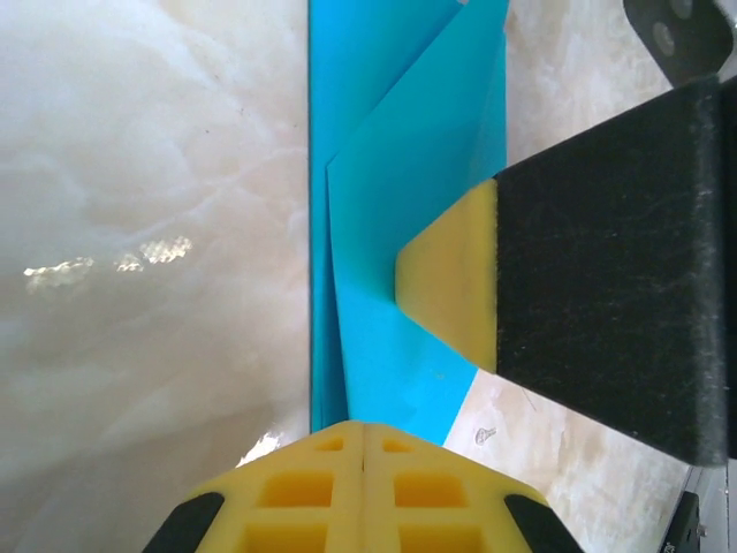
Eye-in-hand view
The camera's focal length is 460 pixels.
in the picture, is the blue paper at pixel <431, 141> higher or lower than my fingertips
higher
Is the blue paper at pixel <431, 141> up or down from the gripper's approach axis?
up
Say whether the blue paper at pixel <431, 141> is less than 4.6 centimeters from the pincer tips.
no
